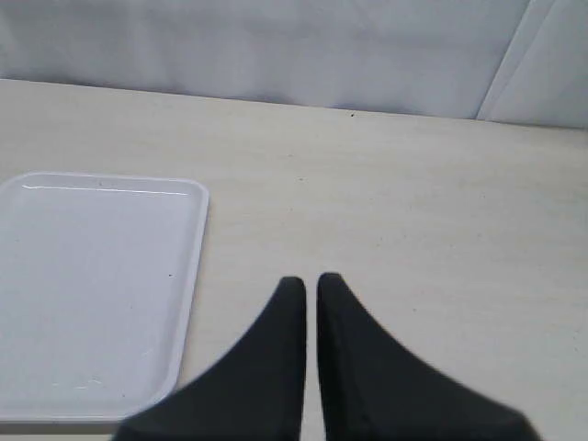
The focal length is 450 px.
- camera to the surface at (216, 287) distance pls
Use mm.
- Estimated at 380 mm.
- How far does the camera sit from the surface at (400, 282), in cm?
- 40.6 cm from the camera.
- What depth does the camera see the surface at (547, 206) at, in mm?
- 541 mm.
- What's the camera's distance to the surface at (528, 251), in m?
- Close to 0.468 m.
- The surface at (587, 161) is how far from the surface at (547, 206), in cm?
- About 17.5 cm.
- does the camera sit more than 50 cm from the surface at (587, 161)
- Yes.
